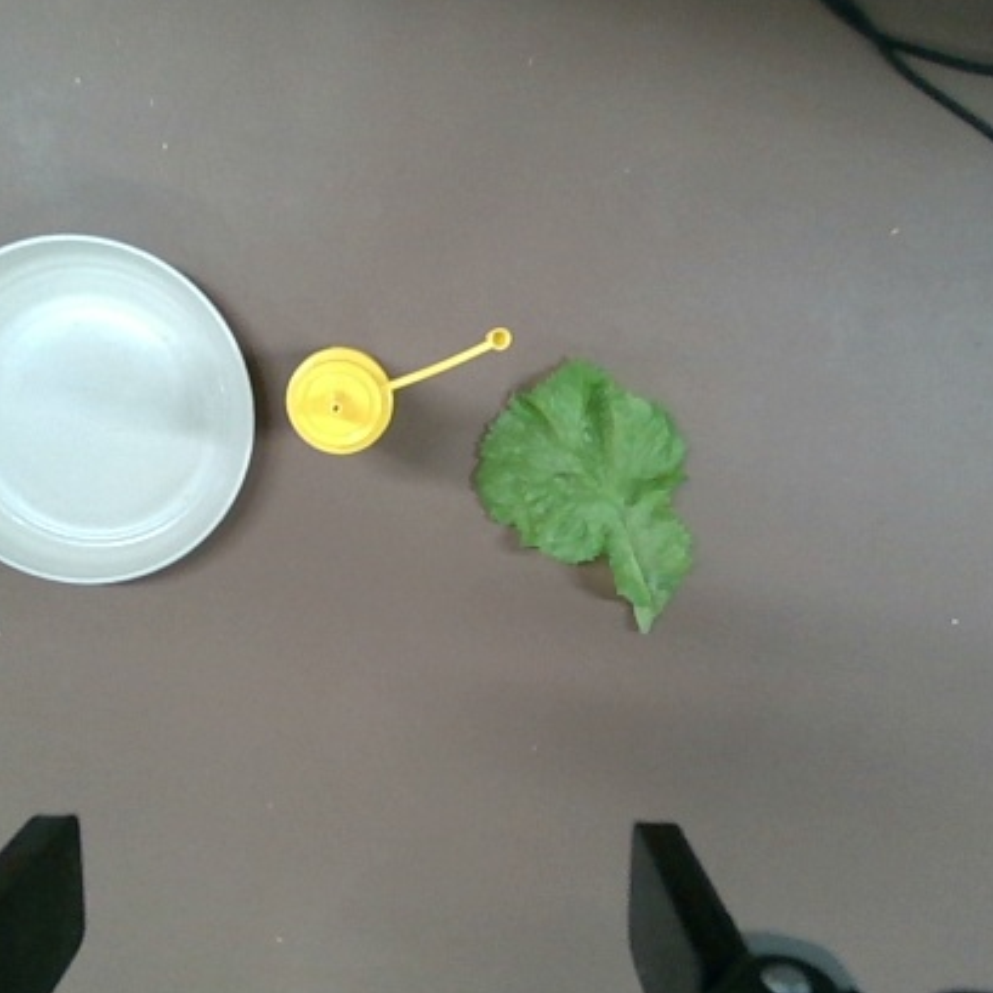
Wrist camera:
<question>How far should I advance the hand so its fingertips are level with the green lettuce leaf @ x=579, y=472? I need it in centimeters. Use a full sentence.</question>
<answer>The approach depth from the fingertips to the green lettuce leaf @ x=579, y=472 is about 40.4cm.</answer>
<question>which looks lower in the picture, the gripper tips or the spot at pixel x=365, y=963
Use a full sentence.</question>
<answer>The spot at pixel x=365, y=963 is lower in the picture.</answer>
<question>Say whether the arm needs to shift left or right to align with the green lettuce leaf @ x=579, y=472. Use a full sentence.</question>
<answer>In the photo, the green lettuce leaf @ x=579, y=472 is found to the right of the gripper.</answer>
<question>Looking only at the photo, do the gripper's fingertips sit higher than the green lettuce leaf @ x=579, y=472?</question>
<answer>No.</answer>
